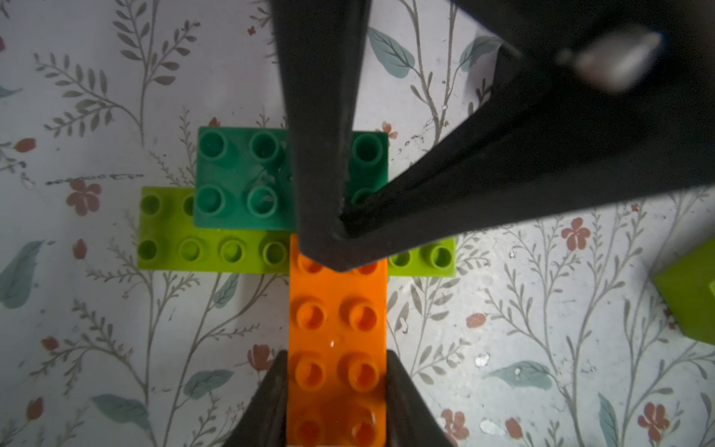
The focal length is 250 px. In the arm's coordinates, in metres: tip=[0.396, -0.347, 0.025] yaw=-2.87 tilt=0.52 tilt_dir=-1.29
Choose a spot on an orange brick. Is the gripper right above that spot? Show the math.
Orange brick: at (336, 328)
Going straight down, the gripper lands at: (340, 362)
Gap right in the picture ≈ -0.001 m
Gap up in the picture ≈ 0.018 m
Picture right, in the arm's axes = (cos(yaw), sin(yaw)) = (cos(-2.87), sin(-2.87)) = (-0.963, -0.268)
Picture up, in the arm's axes = (-sin(yaw), cos(yaw)) = (0.268, -0.963)
Move = gap right · picture right + gap up · picture up = -0.001 · (-0.963, -0.268) + 0.018 · (0.268, -0.963) = (0.006, -0.017) m
Goal = tip + move = (0.396, -0.347) + (0.006, -0.017) = (0.402, -0.364) m
Length of the move = √(0.006² + (-0.017)²) = 0.018 m
Lined up (within 0.02 m)? 0.018 < 0.02, so yes
